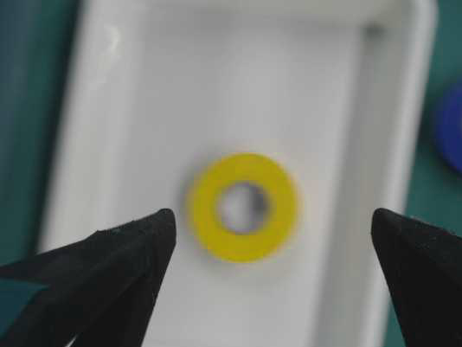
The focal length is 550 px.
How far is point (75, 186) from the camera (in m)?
0.362
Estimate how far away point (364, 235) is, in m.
0.370
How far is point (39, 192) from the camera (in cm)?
40.0
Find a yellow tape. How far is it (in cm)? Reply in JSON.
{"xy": [258, 170], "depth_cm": 36.7}
